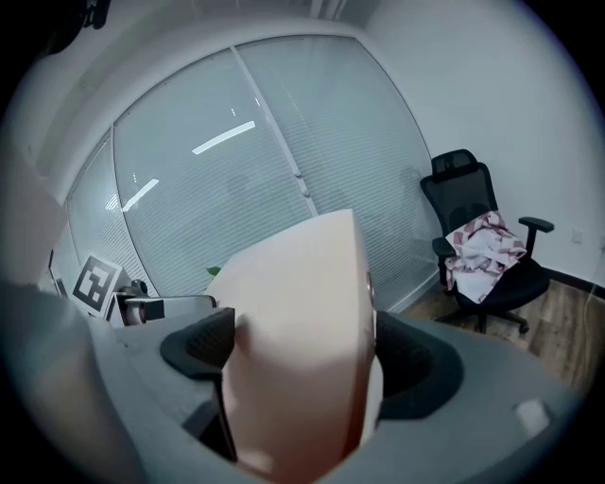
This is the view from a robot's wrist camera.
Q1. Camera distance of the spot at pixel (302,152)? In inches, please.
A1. ~27 inches.

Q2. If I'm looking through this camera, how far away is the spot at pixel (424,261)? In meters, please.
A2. ~0.94 meters.

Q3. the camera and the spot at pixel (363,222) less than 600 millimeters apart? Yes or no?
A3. No.

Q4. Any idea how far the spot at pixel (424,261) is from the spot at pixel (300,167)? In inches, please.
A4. ~46 inches.

